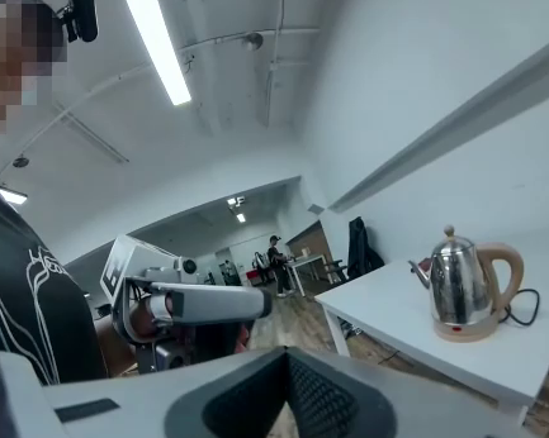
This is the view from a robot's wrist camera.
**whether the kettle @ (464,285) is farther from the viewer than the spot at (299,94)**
nope

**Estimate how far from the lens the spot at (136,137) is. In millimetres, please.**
2657 mm

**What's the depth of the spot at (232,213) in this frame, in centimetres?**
519.9 cm

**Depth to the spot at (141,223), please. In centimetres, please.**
270.5 cm

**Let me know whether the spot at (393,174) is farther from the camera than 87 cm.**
yep

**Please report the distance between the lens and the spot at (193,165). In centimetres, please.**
291.0 cm

